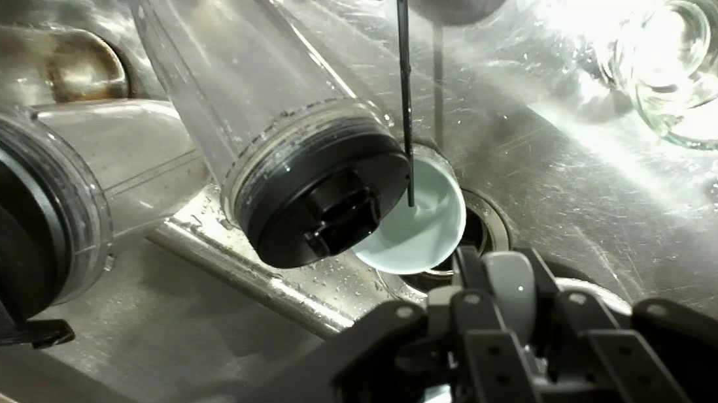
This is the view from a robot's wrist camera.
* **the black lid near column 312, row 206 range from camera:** 224 millimetres.
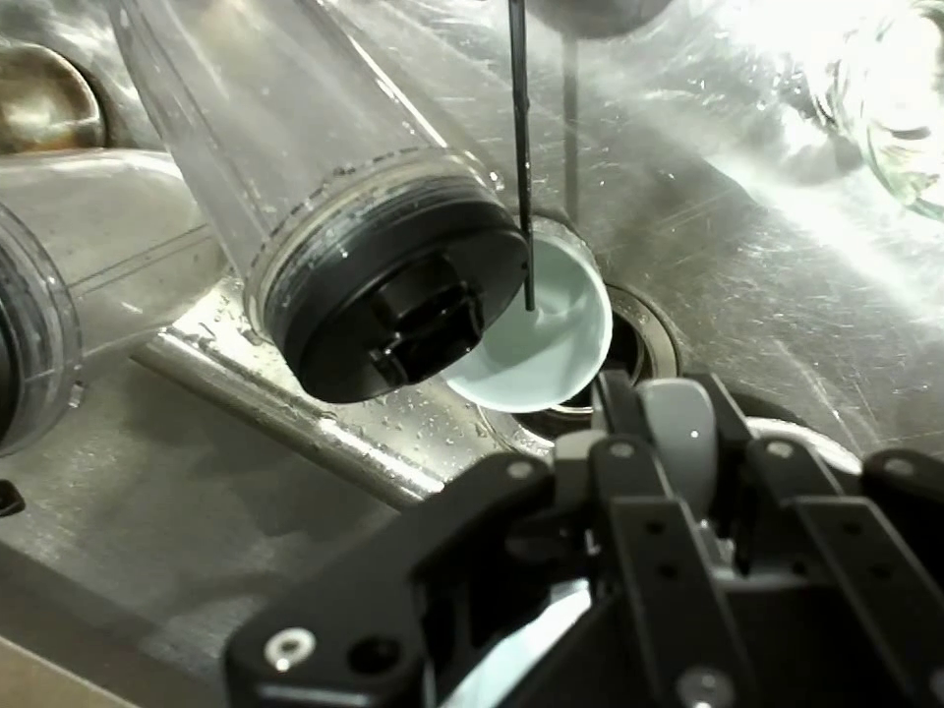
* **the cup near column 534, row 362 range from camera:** 370 millimetres.
